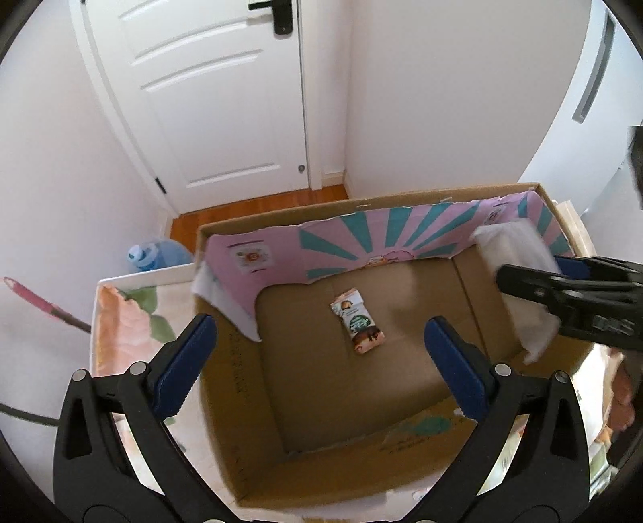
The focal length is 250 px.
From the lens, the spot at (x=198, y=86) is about 69.1 cm away.
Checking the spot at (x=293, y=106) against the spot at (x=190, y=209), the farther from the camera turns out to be the spot at (x=190, y=209).
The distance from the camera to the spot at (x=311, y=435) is 15.7 cm.
